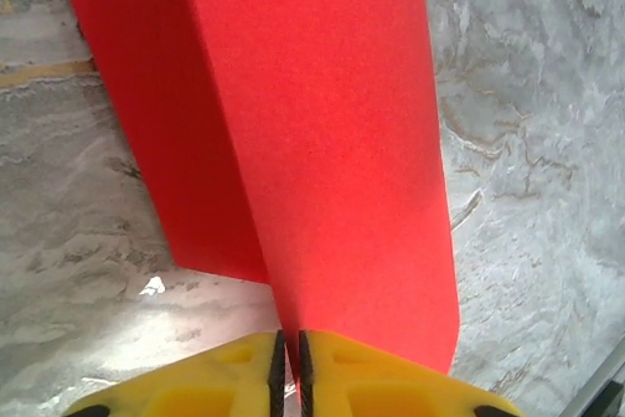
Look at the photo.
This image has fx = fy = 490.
<question>hand lined up w/ the paper seen at (318, 99) to within 18 millimetres?</question>
<answer>no</answer>
<question>How far ahead, along the approach direction, is the paper seen at (318, 99) from the gripper fingers, in millimetres? Answer in a sentence.</question>
<answer>For the fingertips to be even with the paper seen at (318, 99), the arm must advance 23 millimetres.</answer>
